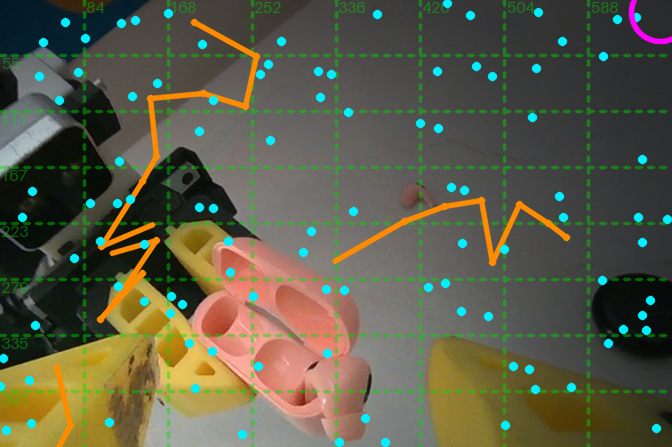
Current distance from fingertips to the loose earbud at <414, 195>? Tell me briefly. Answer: About 0.327m from the loose earbud at <414, 195>.
